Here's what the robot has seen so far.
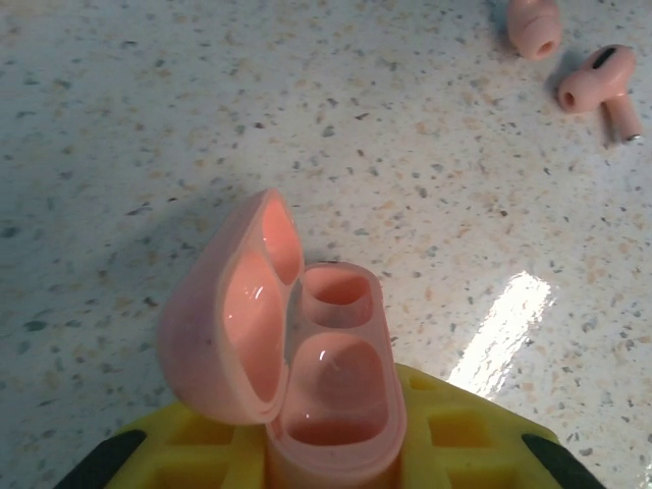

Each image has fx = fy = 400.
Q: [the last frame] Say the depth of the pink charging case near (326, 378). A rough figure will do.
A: 7 centimetres
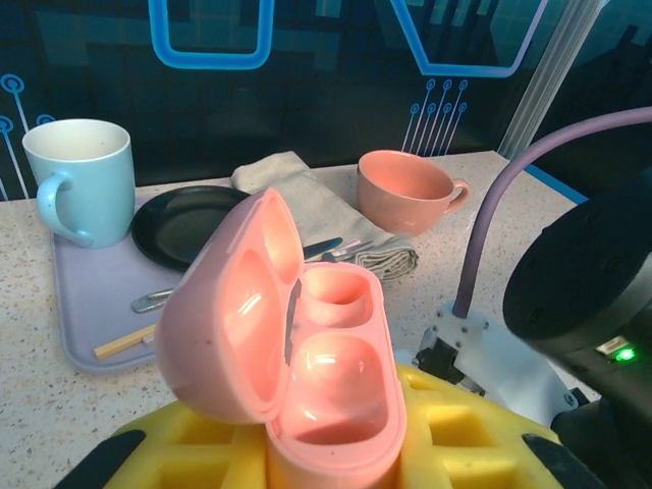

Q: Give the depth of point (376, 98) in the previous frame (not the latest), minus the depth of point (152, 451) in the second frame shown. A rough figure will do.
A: 7 centimetres
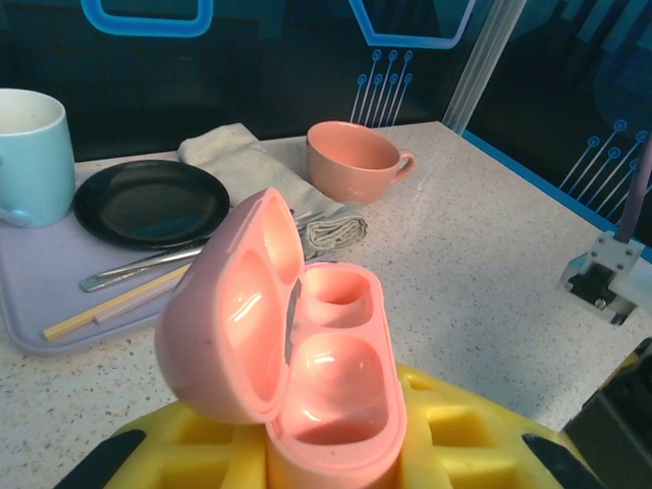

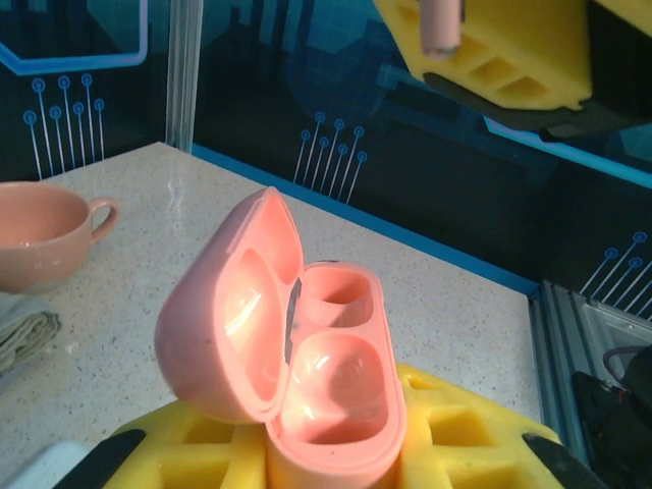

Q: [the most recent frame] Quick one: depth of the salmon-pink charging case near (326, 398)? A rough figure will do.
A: 7 centimetres
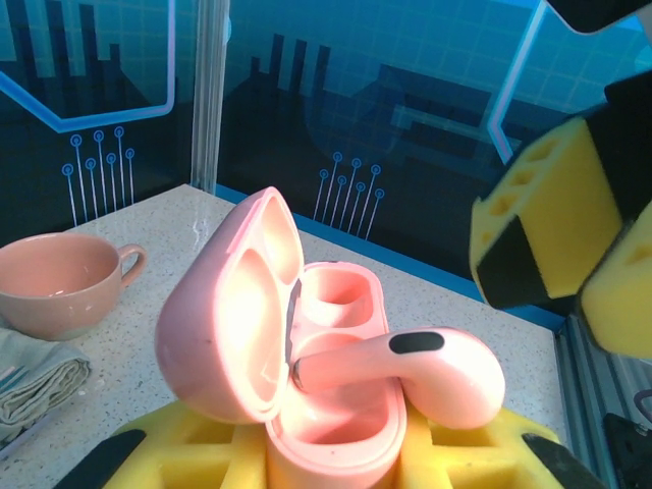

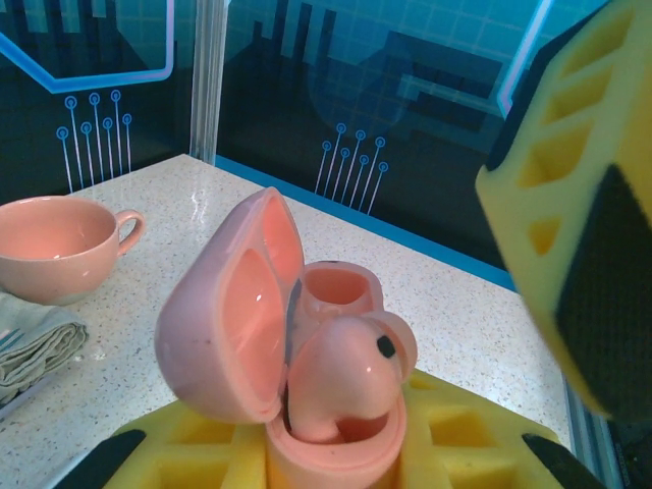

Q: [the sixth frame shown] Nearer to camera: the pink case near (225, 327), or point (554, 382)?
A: The pink case near (225, 327)
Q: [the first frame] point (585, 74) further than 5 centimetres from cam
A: Yep
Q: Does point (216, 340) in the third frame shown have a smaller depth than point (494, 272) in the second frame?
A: Yep
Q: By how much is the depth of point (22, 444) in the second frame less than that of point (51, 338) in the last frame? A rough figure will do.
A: 7 centimetres
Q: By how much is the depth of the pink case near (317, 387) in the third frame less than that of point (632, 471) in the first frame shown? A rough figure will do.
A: 5 centimetres
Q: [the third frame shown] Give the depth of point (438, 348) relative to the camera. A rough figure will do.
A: 37 centimetres
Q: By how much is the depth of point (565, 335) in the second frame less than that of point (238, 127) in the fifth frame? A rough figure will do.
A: 65 centimetres
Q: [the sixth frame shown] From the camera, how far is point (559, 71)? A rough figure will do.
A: 7 centimetres
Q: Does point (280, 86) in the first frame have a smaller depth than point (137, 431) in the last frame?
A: Nope
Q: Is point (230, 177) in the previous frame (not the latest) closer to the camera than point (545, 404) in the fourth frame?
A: Nope
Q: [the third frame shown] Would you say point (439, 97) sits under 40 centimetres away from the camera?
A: Nope
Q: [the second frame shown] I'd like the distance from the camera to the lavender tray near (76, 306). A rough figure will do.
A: 34 centimetres
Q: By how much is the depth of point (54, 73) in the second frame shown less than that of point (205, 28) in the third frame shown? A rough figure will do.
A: 7 centimetres
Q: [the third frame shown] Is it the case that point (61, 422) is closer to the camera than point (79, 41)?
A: Yep
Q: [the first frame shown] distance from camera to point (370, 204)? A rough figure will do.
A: 12 centimetres
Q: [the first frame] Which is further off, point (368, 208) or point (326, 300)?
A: Point (368, 208)
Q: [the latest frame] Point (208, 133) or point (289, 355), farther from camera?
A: Point (208, 133)
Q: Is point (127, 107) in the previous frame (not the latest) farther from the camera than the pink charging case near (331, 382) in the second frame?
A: Yep
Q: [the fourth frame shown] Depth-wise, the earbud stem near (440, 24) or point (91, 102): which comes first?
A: The earbud stem near (440, 24)
